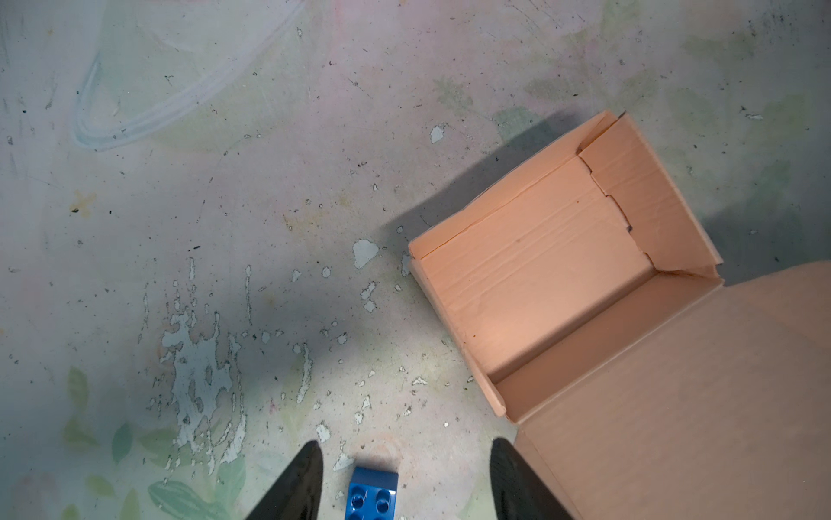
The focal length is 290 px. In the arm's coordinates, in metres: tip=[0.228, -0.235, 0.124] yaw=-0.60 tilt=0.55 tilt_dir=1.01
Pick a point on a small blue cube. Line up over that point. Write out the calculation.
Small blue cube: pixel (373, 486)
Going straight down, the gripper lands at: (405, 373)
Offset right in the picture: about -0.021 m
Offset up in the picture: about -0.064 m
Picture right, in the arm's axes = (cos(yaw), sin(yaw)) = (cos(-0.60), sin(-0.60)) = (0.825, -0.565)
Picture up, in the arm's axes = (-sin(yaw), cos(yaw)) = (0.565, 0.825)
Move = offset right * picture right + offset up * picture up = -0.021 * (0.825, -0.565) + (-0.064) * (0.565, 0.825) = (-0.053, -0.041) m
New position = tip + move = (0.228, -0.235) + (-0.053, -0.041) = (0.175, -0.276) m
Distance to move = sqrt((-0.053)^2 + (-0.041)^2) = 0.067 m
Lined up before the move (within 0.02 m)? 0.067 >= 0.02, so no
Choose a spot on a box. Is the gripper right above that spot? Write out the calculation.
Box: pixel (659, 378)
Going straight down, the gripper lands at: (405, 373)
Offset right in the picture: about 0.137 m
Offset up in the picture: about 0.007 m
Picture right, in the arm's axes = (cos(yaw), sin(yaw)) = (cos(-0.60), sin(-0.60)) = (0.825, -0.565)
Picture up, in the arm's axes = (-sin(yaw), cos(yaw)) = (0.565, 0.825)
Move = offset right * picture right + offset up * picture up = 0.137 * (0.825, -0.565) + 0.007 * (0.565, 0.825) = (0.117, -0.072) m
New position = tip + move = (0.228, -0.235) + (0.117, -0.072) = (0.345, -0.307) m
Distance to move = sqrt(0.117^2 + (-0.072)^2) = 0.137 m
Lined up (within 0.02 m)? 0.137 >= 0.02, so no
